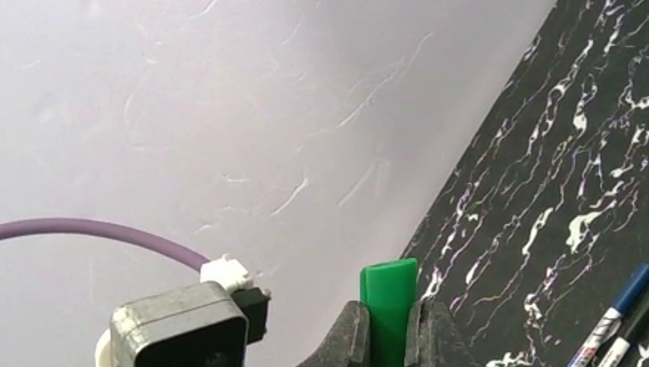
The point at x=77, y=28 lies at roughly 26.4 inches from the camera.
The distance separating the point at x=283, y=339 and the point at x=198, y=105 is roughly 11.2 inches.
The estimated depth of the point at x=198, y=105 from the camera is 28.1 inches.
